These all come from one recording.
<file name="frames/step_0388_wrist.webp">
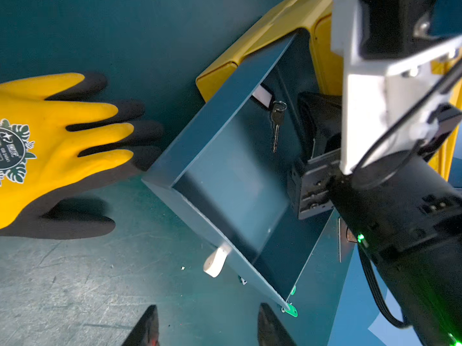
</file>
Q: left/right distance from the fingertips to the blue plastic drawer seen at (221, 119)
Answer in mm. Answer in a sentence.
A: I need to move sideways to line up with the blue plastic drawer seen at (221, 119), and the move is 9 millimeters right.
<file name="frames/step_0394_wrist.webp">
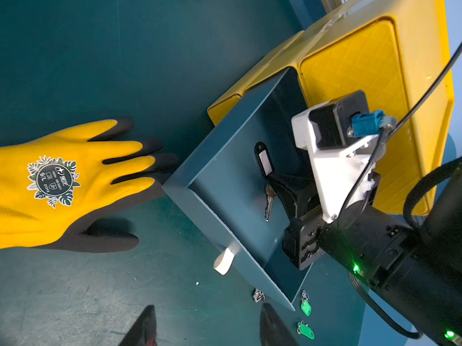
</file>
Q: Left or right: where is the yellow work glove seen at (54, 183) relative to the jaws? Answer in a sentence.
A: To bring the tool in line with the yellow work glove seen at (54, 183), nudge it left.
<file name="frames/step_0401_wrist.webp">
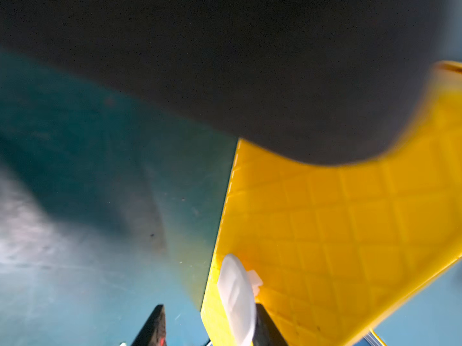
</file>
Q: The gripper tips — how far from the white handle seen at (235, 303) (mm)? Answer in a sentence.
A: The distance separating the white handle seen at (235, 303) from the fingertips is 12 millimeters.
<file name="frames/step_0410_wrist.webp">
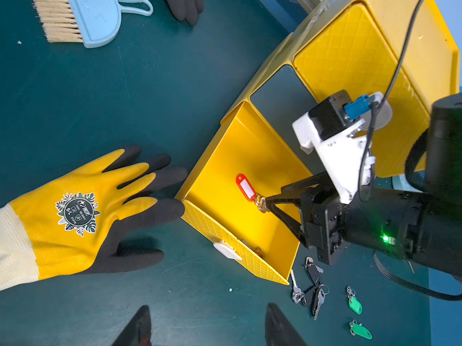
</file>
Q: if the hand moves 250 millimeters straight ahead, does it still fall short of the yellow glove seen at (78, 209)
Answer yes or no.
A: no
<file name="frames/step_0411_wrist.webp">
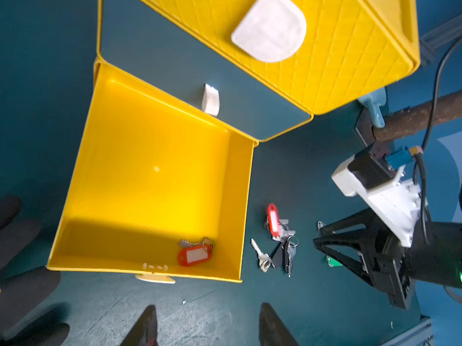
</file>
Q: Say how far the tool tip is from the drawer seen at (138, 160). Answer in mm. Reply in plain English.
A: Straight-line range from the fingertips to the drawer seen at (138, 160): 199 millimeters.
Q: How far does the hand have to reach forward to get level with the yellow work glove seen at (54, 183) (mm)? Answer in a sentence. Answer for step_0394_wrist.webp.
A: The yellow work glove seen at (54, 183) lies ahead of the gripper tips, along the gripper axis, by 109 millimeters.
